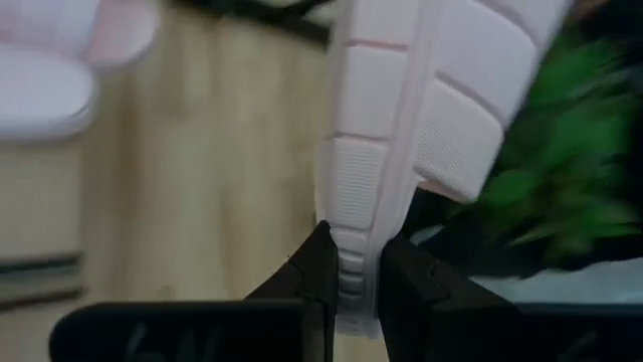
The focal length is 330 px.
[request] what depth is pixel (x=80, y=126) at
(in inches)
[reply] It's 10.7 inches away.
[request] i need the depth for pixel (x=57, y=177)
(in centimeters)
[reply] Pixel (x=57, y=177) sits about 26.9 centimeters away.
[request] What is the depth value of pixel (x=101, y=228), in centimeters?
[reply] The camera is 39.7 centimeters from pixel (x=101, y=228).
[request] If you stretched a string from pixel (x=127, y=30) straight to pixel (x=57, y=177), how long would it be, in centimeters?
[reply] The distance is about 16.2 centimeters.
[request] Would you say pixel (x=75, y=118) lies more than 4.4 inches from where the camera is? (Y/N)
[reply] Y
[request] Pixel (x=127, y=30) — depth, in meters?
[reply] Depth: 0.327 meters.
